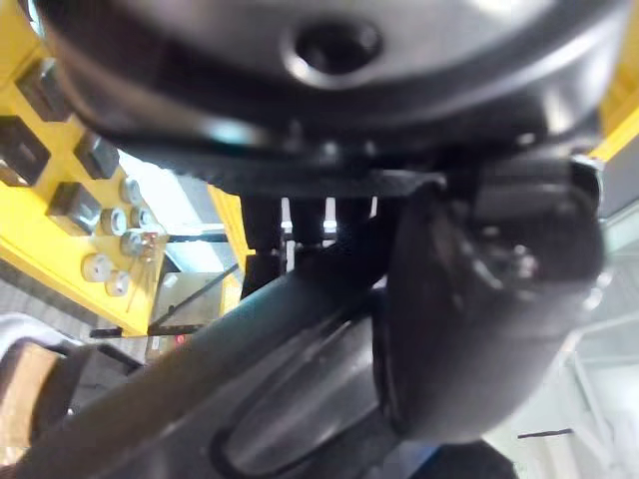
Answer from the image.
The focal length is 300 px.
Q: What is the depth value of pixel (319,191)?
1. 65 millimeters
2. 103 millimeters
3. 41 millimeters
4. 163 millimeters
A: 1
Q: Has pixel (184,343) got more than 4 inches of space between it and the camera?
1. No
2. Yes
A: 1
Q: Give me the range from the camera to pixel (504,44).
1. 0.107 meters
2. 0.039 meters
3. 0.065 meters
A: 2
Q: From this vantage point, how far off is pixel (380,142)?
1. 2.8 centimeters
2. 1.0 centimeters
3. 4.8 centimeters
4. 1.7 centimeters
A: 3
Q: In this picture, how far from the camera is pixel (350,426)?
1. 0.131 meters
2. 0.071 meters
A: 2
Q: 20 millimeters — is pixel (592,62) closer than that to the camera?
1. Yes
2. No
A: 2
